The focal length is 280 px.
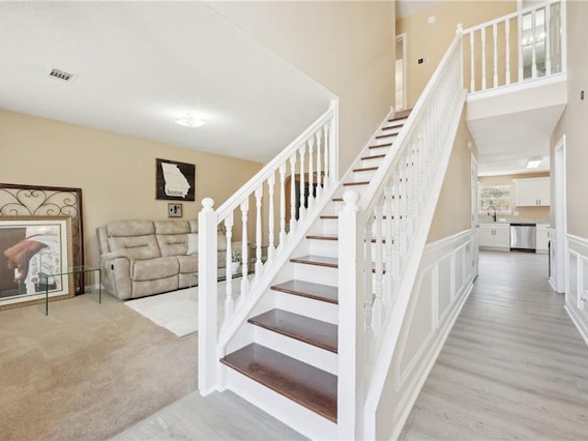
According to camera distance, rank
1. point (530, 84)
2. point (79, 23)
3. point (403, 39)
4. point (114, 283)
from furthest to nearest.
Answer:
point (403, 39)
point (114, 283)
point (530, 84)
point (79, 23)

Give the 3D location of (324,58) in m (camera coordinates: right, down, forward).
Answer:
(0.32, -1.65, 2.85)

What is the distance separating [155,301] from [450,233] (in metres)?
3.56

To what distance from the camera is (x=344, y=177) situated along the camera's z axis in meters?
3.06

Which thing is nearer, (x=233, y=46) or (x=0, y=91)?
(x=233, y=46)

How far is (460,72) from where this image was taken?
3287 mm

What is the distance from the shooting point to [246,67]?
2.56 m

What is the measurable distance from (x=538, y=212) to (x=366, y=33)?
825 centimetres

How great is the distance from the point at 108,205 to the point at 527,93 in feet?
19.2

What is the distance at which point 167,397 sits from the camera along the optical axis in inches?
69.7

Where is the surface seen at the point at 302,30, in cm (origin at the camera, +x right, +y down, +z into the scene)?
(9, -175, 259)

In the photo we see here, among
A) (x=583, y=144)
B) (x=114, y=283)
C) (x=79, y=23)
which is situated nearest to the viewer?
(x=79, y=23)

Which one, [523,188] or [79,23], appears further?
[523,188]

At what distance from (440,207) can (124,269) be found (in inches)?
150

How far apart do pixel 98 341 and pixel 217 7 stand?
9.37 ft

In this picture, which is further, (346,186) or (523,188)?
(523,188)

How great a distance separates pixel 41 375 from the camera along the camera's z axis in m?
2.06

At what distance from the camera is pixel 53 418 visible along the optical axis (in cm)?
163

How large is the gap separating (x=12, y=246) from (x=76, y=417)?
3.04m

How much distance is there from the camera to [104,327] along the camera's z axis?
289cm

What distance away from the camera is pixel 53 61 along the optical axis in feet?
8.09

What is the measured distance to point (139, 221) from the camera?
4611 mm

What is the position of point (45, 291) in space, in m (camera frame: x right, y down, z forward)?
(-3.19, 0.91, 3.80)
